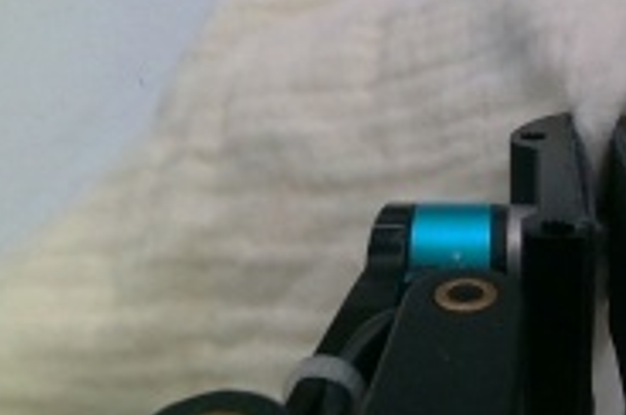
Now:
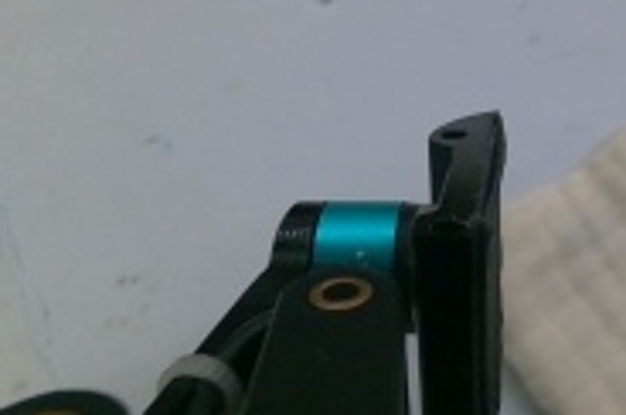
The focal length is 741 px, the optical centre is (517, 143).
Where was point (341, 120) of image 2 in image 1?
out of view
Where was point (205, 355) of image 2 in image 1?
on the gripper
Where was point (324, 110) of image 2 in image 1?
out of view
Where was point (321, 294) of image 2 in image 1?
on the gripper
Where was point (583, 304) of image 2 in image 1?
out of view
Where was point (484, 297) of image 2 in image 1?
on the gripper
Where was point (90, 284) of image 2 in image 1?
out of view
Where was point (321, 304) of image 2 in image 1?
on the gripper
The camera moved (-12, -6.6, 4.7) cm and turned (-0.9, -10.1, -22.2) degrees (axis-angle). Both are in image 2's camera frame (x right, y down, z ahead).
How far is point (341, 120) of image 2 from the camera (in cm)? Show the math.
Same point in image 1: out of view, so can't triangulate
Depth ≈ 18.1 cm
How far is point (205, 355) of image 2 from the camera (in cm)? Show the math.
Same point in image 1: it moves with the camera, so can't triangulate
Depth ≈ 6.8 cm
